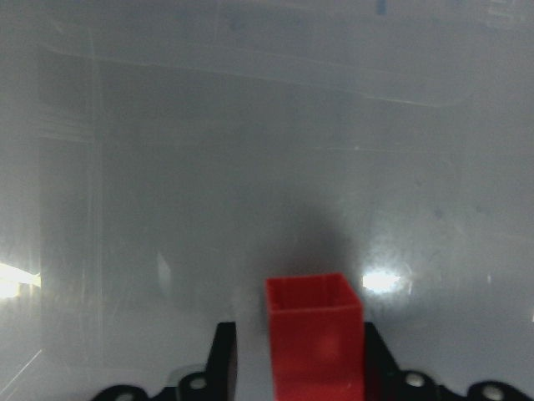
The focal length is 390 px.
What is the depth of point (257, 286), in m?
0.163
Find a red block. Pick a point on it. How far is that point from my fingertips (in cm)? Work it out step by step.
Where the fingertips would meet: at (298, 341), depth ≈ 16.0 cm
Red block: at (315, 311), depth ≈ 12.8 cm
Ahead = object depth - fingertip depth = 12.8 - 16.0 = -3.2 cm
Right of the fingertips ≈ 0.3 cm
Down from the fingertips ≈ -2.2 cm
Distance = √(ahead² + right² + down²) = √((-3.2)² + 0.3² + (-2.2)²) = 3.9 cm
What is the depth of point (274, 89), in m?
0.150
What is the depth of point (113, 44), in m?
0.142
